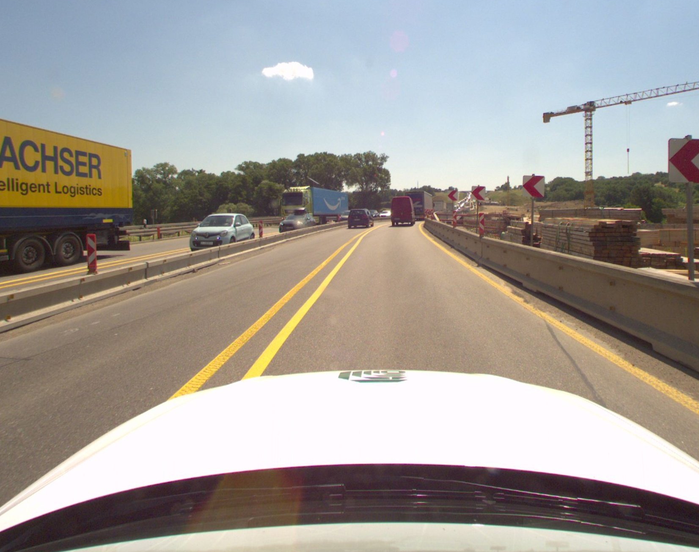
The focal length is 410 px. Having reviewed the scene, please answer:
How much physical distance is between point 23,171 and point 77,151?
2.17 metres

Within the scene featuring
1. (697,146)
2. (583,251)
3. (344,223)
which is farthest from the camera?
(344,223)

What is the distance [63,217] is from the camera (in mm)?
12470

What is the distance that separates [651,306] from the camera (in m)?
4.64

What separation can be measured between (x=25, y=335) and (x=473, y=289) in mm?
7296

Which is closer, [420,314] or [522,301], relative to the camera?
[420,314]

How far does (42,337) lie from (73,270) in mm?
7763

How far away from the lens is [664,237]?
657 inches

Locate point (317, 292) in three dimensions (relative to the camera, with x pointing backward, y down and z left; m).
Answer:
(-8.29, 0.29, 0.60)

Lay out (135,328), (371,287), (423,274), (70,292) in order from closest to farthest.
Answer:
(135,328), (70,292), (371,287), (423,274)

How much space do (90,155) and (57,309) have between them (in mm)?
8938

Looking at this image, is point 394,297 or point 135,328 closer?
point 135,328

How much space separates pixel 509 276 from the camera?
9314mm

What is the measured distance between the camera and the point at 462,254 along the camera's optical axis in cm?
1433

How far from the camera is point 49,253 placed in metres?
12.2

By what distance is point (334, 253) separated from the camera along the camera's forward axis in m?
15.4

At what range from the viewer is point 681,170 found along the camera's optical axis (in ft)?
14.3

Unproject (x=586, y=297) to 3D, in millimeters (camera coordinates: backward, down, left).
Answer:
(-6095, 307, -3547)

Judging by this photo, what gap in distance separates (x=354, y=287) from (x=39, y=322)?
5224mm

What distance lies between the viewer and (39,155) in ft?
37.5

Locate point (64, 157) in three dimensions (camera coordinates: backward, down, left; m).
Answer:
(-12.35, -3.55, 8.56)

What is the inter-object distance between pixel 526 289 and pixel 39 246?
12.8 metres

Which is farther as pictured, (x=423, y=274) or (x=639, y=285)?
(x=423, y=274)
